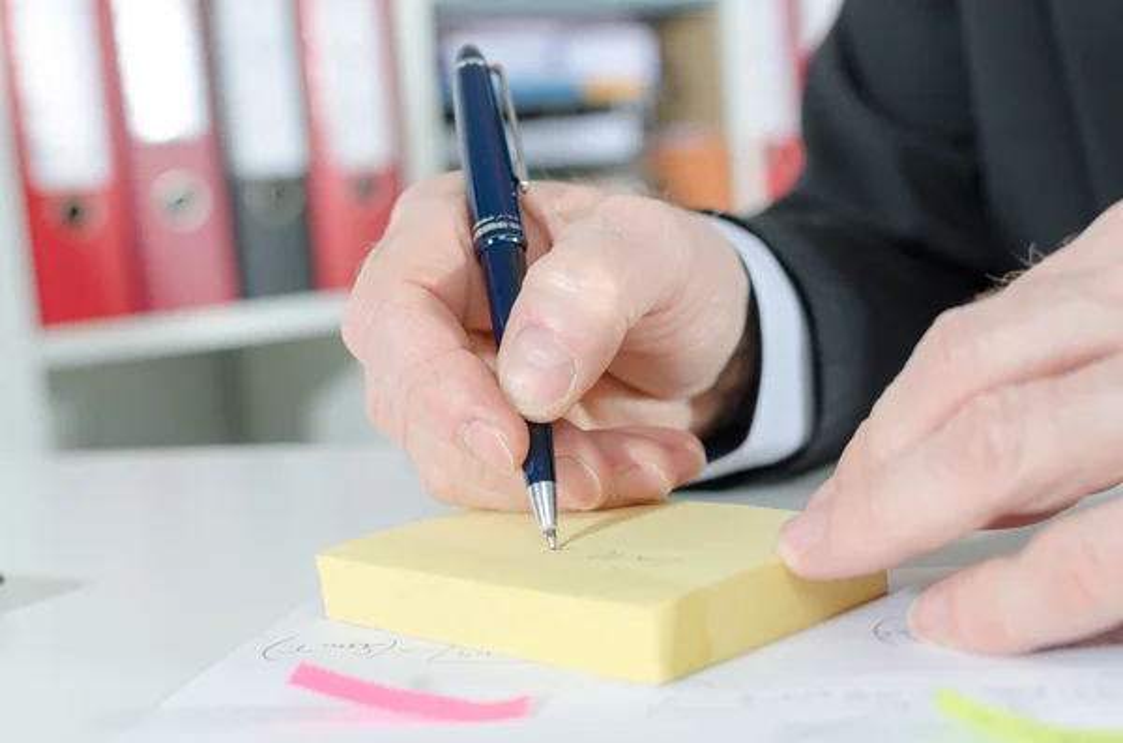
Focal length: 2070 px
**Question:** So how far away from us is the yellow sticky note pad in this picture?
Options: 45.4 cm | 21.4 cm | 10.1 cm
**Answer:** 45.4 cm

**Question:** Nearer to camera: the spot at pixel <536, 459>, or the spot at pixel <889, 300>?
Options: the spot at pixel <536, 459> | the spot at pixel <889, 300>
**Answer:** the spot at pixel <536, 459>

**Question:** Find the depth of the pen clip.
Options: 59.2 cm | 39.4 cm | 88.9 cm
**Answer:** 59.2 cm

